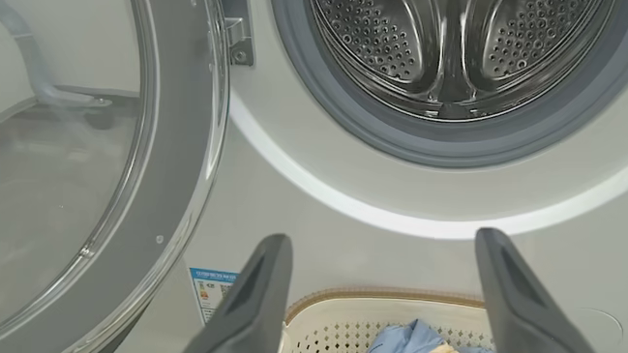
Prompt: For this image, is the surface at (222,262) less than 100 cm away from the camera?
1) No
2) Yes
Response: 2

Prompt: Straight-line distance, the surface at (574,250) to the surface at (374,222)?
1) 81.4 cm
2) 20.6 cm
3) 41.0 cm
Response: 2

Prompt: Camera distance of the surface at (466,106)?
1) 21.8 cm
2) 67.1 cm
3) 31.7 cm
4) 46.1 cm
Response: 4

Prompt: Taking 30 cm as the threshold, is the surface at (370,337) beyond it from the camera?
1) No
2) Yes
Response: 2

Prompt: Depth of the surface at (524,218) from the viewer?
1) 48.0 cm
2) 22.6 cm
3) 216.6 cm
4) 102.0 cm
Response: 1

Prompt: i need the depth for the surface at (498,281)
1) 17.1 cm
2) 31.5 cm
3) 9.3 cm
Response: 3

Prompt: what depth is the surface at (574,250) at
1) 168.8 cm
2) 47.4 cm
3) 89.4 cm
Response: 2

